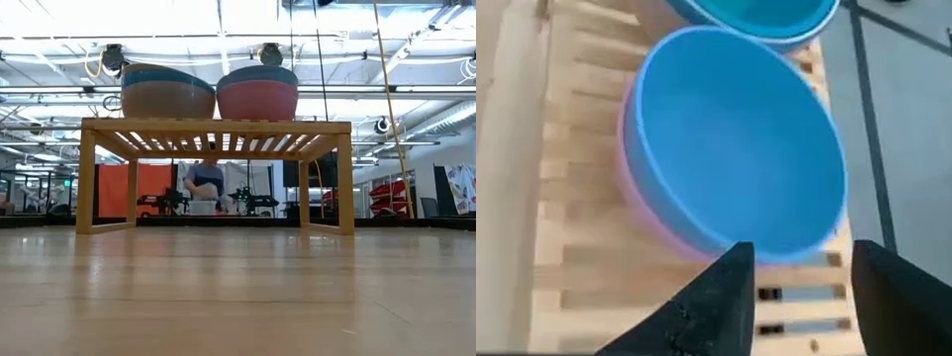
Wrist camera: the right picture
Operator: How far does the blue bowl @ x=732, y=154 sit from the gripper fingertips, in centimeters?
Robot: Roughly 21.1 cm.
